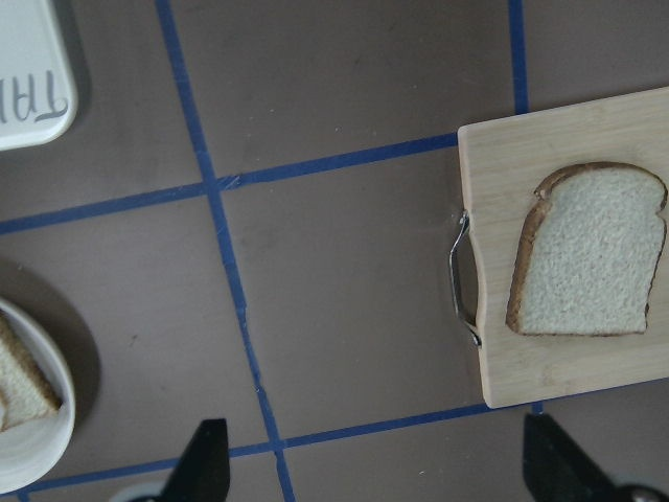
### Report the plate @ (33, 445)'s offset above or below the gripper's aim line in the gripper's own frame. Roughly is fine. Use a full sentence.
For the arm to point straight at the plate @ (33, 445), its up/down shift in the gripper's own frame is 139 millimeters down.

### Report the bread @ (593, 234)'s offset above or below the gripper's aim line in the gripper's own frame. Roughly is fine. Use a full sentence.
For the arm to point straight at the bread @ (593, 234), its up/down shift in the gripper's own frame is 47 millimeters up.

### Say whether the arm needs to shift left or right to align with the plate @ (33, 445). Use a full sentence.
Relative to the end effector, the plate @ (33, 445) falls on the left.

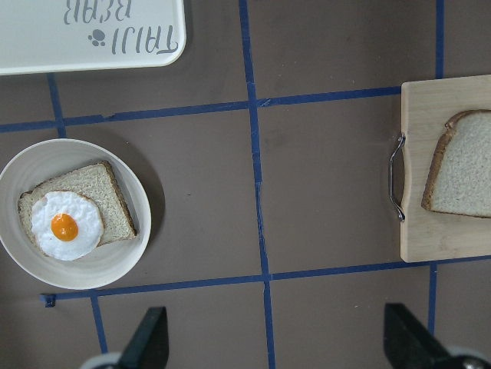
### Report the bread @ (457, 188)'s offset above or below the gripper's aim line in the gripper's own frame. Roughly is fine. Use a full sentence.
For the arm to point straight at the bread @ (457, 188), its up/down shift in the gripper's own frame is 20 millimeters up.

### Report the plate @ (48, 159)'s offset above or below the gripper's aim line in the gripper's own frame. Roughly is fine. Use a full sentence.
For the arm to point straight at the plate @ (48, 159), its up/down shift in the gripper's own frame is 57 millimeters up.

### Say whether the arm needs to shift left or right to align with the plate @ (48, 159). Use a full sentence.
Relative to the end effector, the plate @ (48, 159) falls on the left.

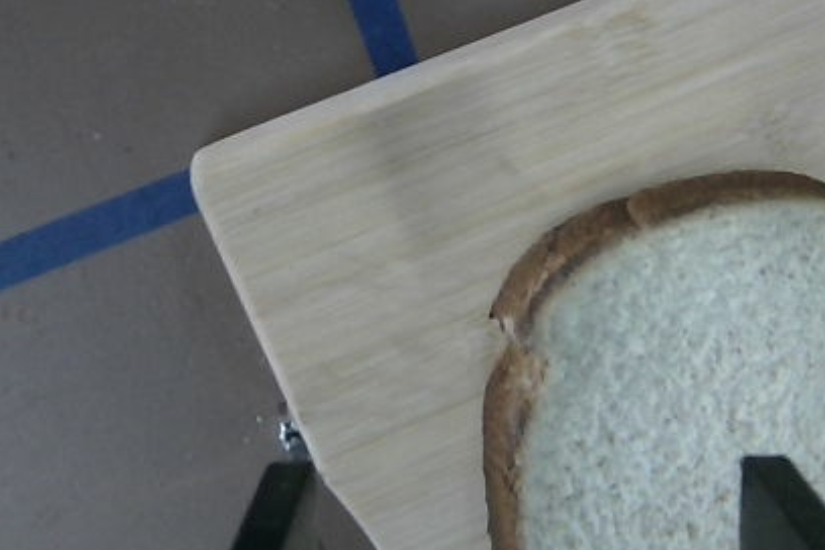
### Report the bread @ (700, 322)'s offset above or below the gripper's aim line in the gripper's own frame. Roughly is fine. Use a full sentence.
For the arm to point straight at the bread @ (700, 322), its up/down shift in the gripper's own frame is 16 millimeters up.

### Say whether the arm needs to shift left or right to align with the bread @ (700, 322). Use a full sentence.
Relative to the end effector, the bread @ (700, 322) falls on the right.

